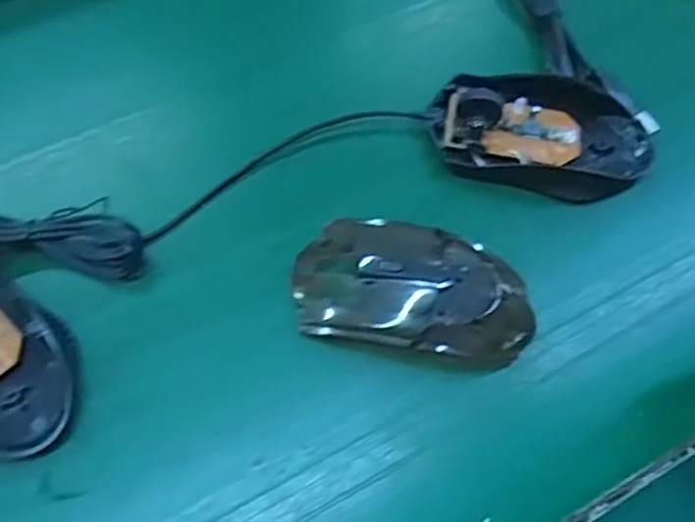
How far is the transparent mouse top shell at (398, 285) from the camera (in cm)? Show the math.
Edges: (292, 265), (535, 319)
Physical span ≈ 11.3 cm
Span in pixels = √((535 - 292)² + (319 - 265)²) = 249 px
Focal length ≈ 660 px
Depth = focal length × physical span / span in pixels = 660 × 11.3 / 249 = 30.0 cm
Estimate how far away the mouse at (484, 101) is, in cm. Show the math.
Edges: (429, 107), (652, 160)
Physical span ≈ 11.9 cm
Span in pixels = √((652 - 429)² + (160 - 107)²) = 229 px
Depth = focal length × physical span / span in pixels = 660 × 11.9 / 229 = 34.3 cm
